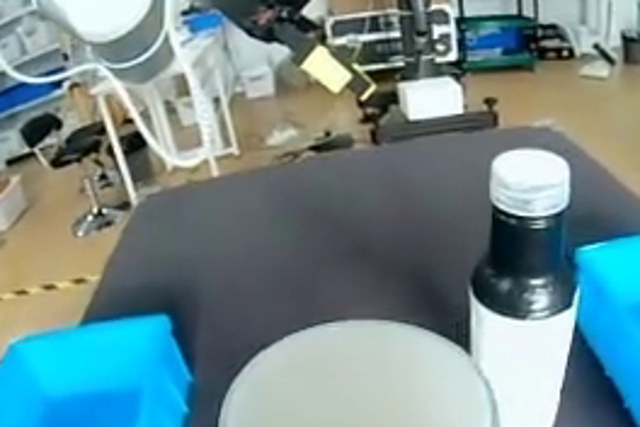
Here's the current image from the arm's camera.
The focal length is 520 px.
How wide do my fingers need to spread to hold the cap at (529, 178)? Probably around 3.8cm.
